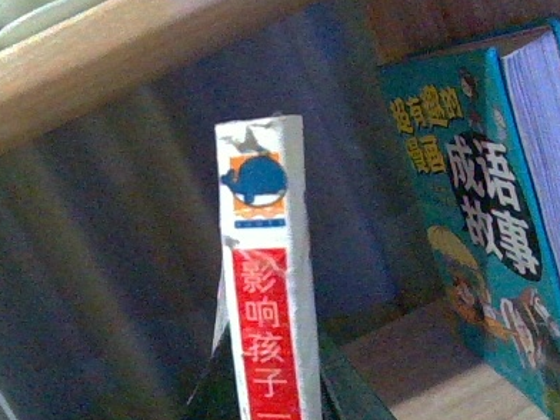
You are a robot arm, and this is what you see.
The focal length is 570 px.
Quick one: depth of pixel (309, 329) (centimetres)? No need to be exact.
6 centimetres
Quick one: depth of pixel (250, 162) (centimetres)? No need to be exact.
6 centimetres
Quick one: depth of pixel (476, 189) (centimetres)? No need to be exact.
36 centimetres
Quick one: depth of pixel (119, 372) (centimetres)? No need to be exact.
64 centimetres
Quick one: depth of pixel (283, 123) (centimetres)? No need to be exact.
6 centimetres
Quick one: depth of pixel (552, 387) (centimetres)? No need to be exact.
37 centimetres
